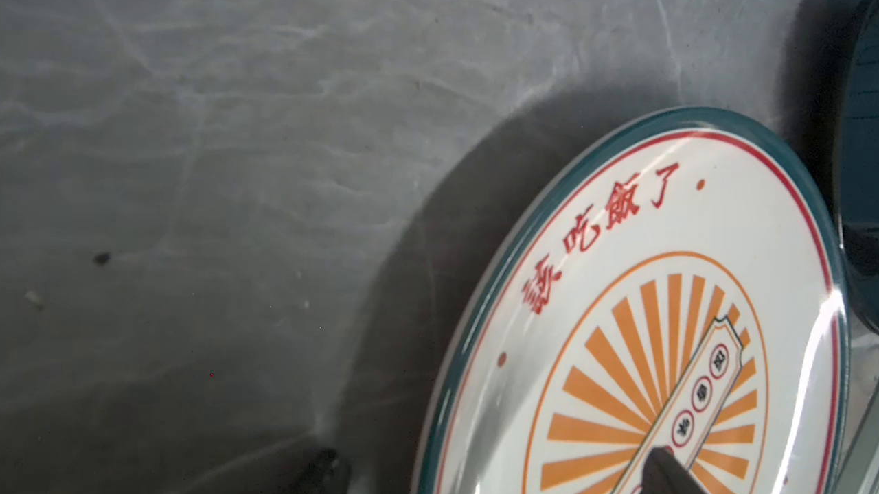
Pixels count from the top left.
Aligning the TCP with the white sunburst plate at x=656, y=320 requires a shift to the right.
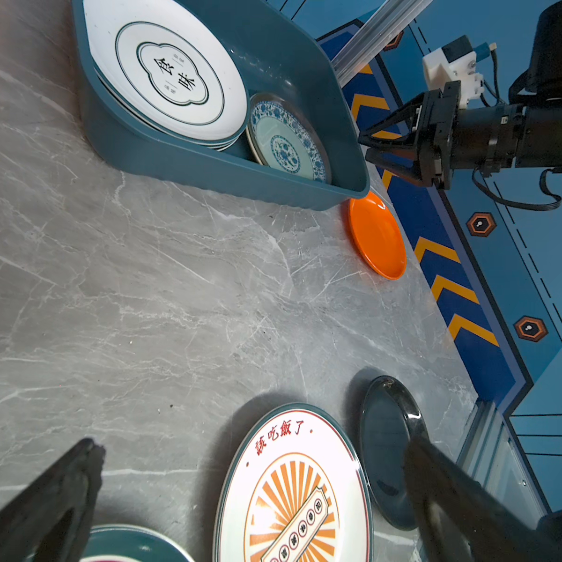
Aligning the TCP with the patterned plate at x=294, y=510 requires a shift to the right.
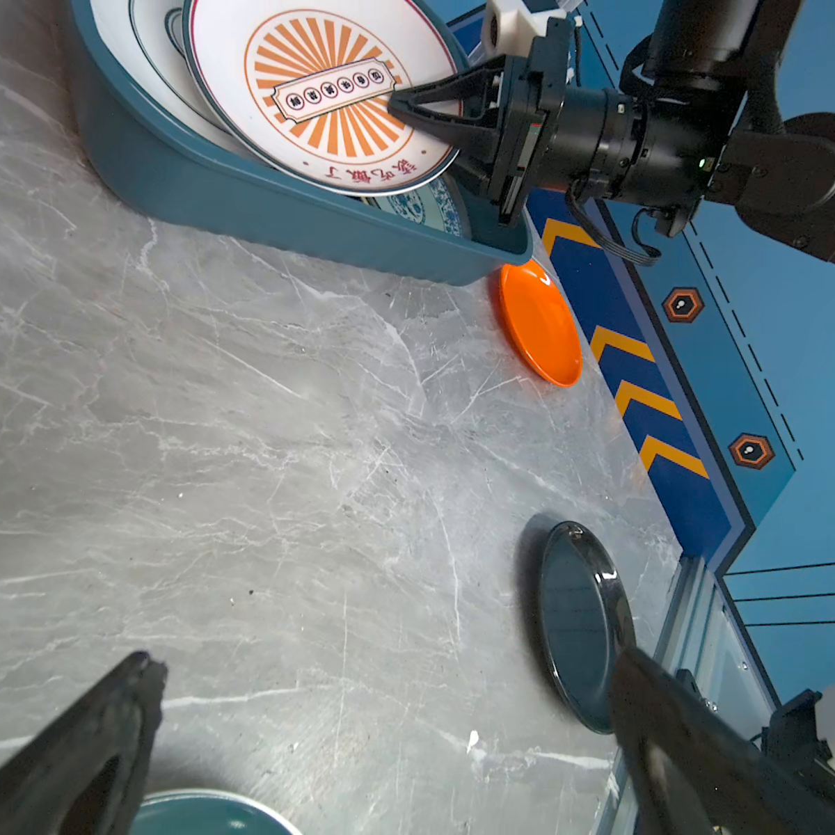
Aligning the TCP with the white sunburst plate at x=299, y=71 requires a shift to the left.
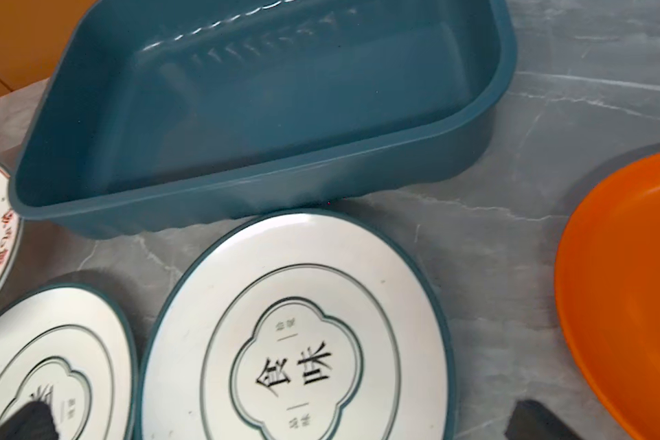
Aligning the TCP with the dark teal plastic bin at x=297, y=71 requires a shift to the right.
